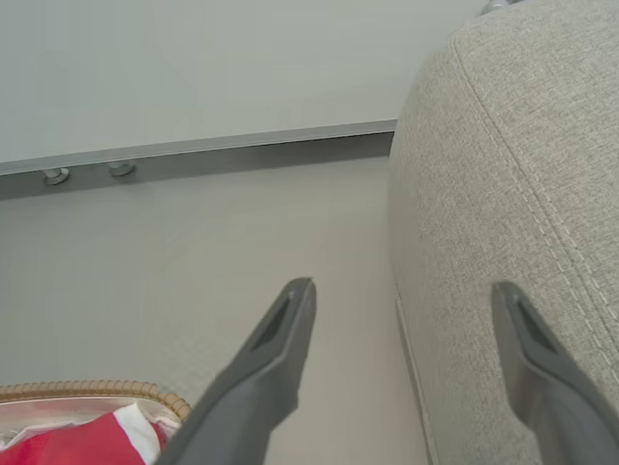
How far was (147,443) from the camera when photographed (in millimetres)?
329

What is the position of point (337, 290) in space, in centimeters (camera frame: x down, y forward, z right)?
(7.3, 55.2, 3.6)

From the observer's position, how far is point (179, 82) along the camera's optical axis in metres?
0.61

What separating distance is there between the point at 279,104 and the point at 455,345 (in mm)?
497

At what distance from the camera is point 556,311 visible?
0.499 feet

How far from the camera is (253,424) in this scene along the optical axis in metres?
0.08

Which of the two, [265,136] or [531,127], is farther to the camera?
[265,136]

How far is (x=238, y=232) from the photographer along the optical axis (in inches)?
25.40

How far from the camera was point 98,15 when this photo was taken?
547mm

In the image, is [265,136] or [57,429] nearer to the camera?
[57,429]

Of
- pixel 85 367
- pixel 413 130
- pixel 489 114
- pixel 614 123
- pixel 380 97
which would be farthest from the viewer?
pixel 380 97

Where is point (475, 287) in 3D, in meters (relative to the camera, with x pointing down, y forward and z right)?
(0.026, 0.195, 0.078)

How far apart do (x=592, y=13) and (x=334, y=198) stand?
45.2cm

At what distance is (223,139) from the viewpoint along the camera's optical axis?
0.67m

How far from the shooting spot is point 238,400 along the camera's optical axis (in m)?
0.08

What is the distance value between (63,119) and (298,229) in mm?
341

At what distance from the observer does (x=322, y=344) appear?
504 mm

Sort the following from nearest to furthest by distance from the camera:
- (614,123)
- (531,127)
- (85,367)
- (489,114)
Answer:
1. (614,123)
2. (531,127)
3. (489,114)
4. (85,367)

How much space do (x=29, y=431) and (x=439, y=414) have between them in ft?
1.07

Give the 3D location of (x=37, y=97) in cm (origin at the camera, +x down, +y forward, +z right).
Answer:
(-17.0, 61.9, -34.1)

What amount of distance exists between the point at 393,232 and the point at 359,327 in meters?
0.20

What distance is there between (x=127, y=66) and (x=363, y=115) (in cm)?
30.8

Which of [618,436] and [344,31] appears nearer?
[618,436]
